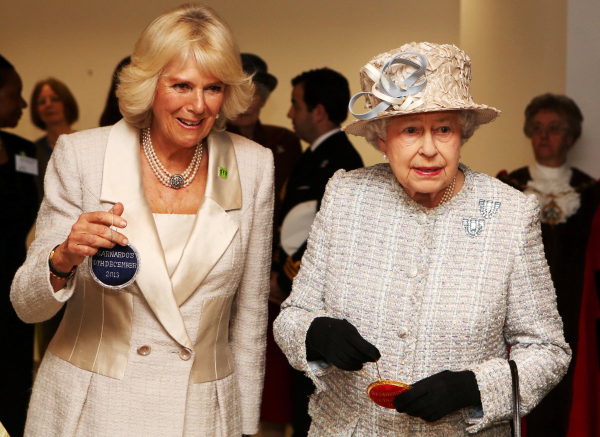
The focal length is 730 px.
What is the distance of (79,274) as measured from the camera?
84.7 inches

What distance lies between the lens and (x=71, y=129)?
5.05 metres

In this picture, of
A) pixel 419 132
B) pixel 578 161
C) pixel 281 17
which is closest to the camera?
pixel 419 132

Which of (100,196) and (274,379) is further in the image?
(274,379)

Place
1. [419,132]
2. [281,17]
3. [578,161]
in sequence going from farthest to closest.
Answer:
[281,17] → [578,161] → [419,132]

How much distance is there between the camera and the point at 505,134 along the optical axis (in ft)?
14.2

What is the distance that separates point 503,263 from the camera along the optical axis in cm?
190

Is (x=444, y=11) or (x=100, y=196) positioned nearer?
(x=100, y=196)

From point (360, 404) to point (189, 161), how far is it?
0.91 meters

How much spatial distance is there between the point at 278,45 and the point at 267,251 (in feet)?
9.43

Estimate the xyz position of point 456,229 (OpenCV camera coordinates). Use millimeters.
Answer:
(424, 29, 1989)

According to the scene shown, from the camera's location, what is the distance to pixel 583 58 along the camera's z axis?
379cm

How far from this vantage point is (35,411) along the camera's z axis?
7.13 feet

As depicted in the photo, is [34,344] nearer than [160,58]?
No

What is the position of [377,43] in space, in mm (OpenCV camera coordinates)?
(495, -1122, 4699)

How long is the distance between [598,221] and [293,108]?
1.90 m

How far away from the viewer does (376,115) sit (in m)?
1.92

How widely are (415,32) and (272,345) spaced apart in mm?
2093

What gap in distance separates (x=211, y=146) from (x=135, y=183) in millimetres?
288

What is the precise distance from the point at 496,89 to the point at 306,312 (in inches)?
109

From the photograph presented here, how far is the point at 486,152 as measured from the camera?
4.39 meters

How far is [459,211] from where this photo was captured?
201cm

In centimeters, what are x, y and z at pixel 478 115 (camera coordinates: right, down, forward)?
(48, -28, 198)
